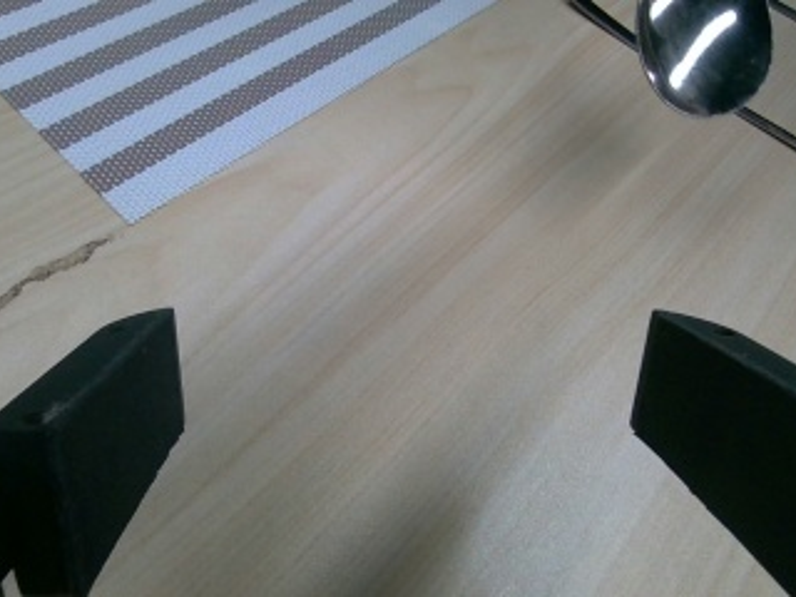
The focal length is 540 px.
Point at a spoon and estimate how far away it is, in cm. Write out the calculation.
Position in the image: (707, 36)
Endpoints: (640, 58), (769, 58)
Apparent span = 769 - 640 = 129 px
True span ~ 3.5 cm
Depth = focal length * true span / apparent span = 540 * 3.5 / 129 = 14.7 cm
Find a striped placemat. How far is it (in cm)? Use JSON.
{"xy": [157, 85], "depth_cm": 18.7}
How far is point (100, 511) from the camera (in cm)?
6.9
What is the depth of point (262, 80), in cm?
19.6
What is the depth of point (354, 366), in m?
0.147
